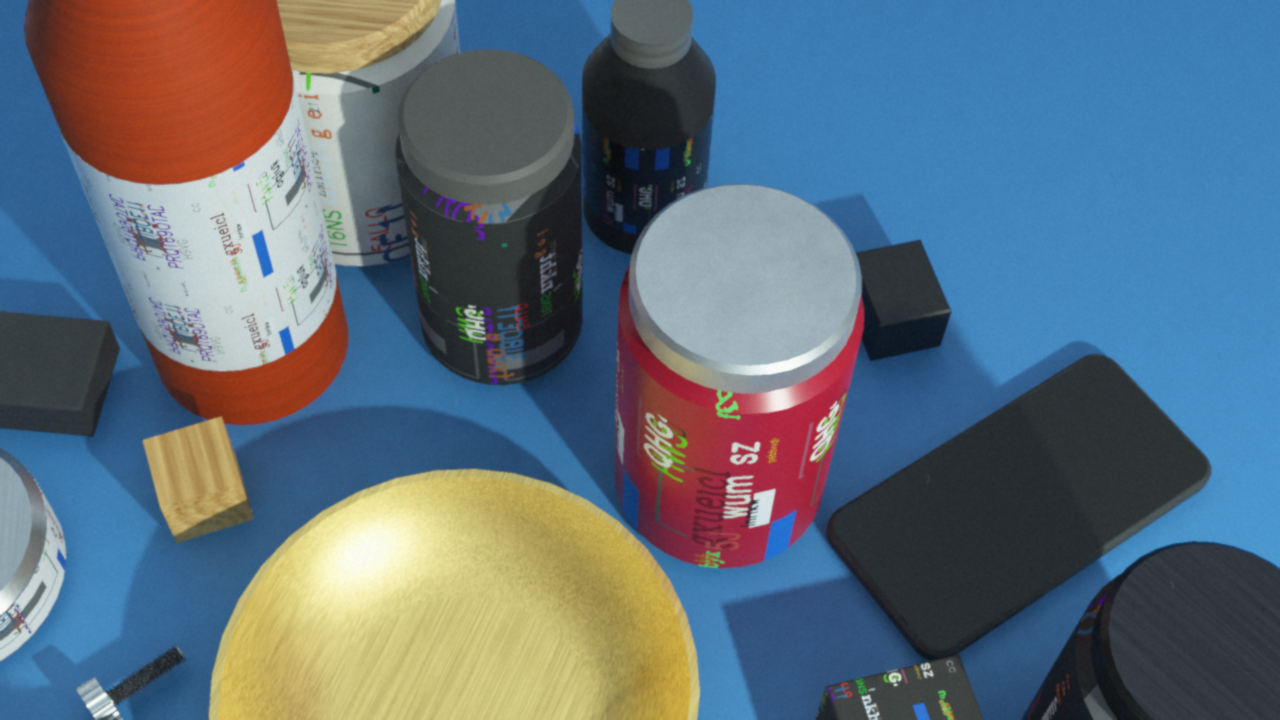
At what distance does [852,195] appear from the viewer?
0.731 meters

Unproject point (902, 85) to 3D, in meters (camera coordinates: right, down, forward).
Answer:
(0.116, -0.122, 0.765)

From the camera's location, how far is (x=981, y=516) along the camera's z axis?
64.2cm

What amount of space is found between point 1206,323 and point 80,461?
448 millimetres

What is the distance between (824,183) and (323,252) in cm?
22.5

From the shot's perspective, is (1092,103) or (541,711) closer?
(541,711)

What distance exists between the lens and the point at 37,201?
719 millimetres

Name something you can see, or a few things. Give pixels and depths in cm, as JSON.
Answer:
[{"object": "block", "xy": [198, 479], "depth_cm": 61.9}, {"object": "bottle", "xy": [644, 118], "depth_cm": 64.2}]

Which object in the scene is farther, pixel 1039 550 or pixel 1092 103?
pixel 1092 103

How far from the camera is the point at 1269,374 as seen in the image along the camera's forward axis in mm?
689

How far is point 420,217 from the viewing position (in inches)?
23.39

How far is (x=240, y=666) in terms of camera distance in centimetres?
58.4

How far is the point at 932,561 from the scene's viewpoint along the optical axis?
0.632 m

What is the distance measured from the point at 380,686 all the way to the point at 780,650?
14.3 centimetres

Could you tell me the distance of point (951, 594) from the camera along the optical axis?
2.051ft

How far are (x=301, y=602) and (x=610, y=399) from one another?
0.145 metres

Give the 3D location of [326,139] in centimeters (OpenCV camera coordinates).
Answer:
(-11.5, -8.1, 63.1)

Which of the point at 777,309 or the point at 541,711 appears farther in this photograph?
the point at 541,711
